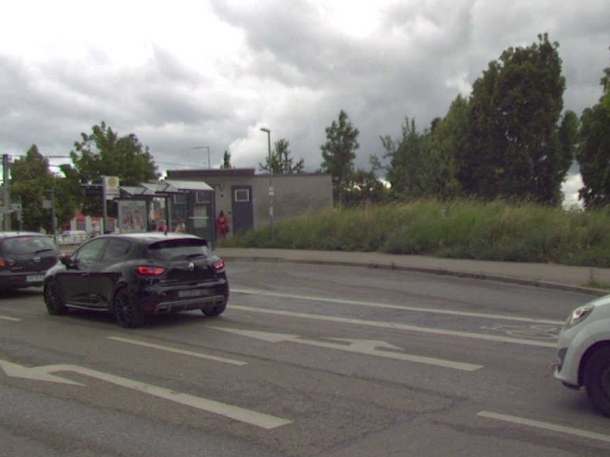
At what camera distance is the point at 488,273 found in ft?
52.5

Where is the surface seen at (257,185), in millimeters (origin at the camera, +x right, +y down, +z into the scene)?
(-2396, -2173, 36223)

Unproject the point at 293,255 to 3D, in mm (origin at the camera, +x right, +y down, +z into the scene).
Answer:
(-339, 921, 23987)

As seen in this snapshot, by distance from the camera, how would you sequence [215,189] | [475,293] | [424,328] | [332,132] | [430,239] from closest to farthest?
[424,328]
[475,293]
[430,239]
[332,132]
[215,189]

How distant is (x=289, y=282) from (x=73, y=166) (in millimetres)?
29300

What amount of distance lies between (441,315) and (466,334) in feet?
5.81

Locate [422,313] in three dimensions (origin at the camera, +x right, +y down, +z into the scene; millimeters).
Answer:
(1924, 1347, 11065)

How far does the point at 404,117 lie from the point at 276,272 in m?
16.7

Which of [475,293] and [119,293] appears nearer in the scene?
[119,293]

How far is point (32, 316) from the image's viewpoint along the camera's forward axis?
12.7 metres

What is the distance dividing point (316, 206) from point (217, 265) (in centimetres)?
2539

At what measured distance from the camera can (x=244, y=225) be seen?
3602 centimetres

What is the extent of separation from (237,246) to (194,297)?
20.9 meters

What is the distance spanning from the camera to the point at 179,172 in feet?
114

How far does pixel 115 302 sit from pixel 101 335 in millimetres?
926

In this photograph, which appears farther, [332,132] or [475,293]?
[332,132]

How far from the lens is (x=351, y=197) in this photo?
48.5 metres

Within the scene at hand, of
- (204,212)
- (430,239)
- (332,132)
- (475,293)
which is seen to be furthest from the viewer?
(332,132)

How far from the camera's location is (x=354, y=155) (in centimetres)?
3256

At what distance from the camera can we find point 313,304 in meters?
12.7

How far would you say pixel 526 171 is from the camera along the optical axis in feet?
103

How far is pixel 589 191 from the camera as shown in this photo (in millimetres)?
26672

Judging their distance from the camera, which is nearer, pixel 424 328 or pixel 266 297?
pixel 424 328
